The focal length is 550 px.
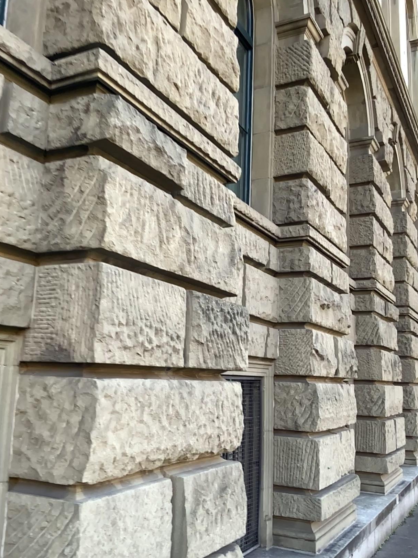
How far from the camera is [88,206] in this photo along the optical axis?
2525 millimetres

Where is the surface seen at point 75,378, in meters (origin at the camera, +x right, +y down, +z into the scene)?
(-0.58, 0.43, 2.39)

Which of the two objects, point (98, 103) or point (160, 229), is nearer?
point (98, 103)

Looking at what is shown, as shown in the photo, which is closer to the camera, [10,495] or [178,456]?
[10,495]

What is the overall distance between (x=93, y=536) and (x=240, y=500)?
1391mm

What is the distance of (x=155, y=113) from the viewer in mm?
3042

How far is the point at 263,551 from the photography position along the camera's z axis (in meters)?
4.72

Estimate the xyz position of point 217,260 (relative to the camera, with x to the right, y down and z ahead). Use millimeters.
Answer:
(53, -121, 3609)

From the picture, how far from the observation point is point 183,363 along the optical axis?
3.03 m

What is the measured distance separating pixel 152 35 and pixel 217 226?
4.00ft

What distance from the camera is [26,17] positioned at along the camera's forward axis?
2843 millimetres

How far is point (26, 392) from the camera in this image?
2.45m

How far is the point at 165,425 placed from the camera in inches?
110

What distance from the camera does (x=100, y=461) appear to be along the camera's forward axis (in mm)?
2352

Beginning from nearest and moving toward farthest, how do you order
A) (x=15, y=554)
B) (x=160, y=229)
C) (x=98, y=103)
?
(x=15, y=554), (x=98, y=103), (x=160, y=229)

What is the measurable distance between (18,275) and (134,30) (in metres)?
1.46

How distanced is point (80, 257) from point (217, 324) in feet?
3.61

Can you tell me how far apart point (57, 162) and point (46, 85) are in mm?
412

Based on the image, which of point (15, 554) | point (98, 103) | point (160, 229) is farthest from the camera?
point (160, 229)

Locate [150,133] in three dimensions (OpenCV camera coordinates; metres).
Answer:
(-0.31, -0.76, 2.89)

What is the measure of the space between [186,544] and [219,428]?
0.69 meters

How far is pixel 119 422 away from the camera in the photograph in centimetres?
244
